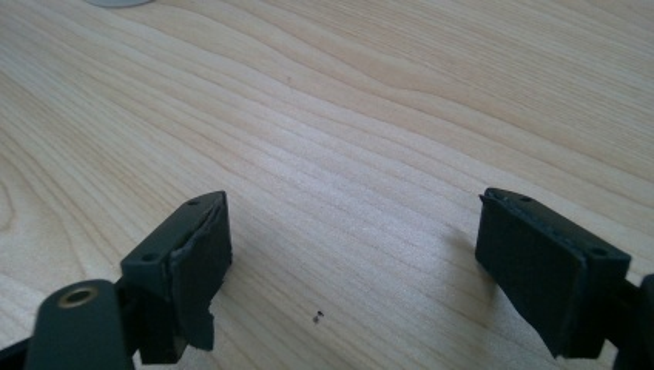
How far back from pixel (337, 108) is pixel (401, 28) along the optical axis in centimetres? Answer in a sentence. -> The extra depth of pixel (401, 28) over pixel (337, 108) is 2.5 cm.
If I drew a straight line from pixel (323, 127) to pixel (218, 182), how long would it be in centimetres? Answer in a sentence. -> Measured point to point, pixel (323, 127) and pixel (218, 182) are 4.3 cm apart.
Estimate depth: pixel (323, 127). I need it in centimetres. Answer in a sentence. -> The distance between the lens and pixel (323, 127) is 12.7 cm.
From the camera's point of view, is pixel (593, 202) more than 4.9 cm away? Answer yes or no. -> yes
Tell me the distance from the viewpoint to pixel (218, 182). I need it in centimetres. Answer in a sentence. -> The range from the camera to pixel (218, 182) is 11.5 cm.
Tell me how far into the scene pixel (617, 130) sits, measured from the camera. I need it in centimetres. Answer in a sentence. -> The camera sees pixel (617, 130) at a depth of 12.7 cm.
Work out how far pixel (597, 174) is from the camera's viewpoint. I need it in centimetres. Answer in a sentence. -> The estimated depth of pixel (597, 174) from the camera is 11.7 cm.
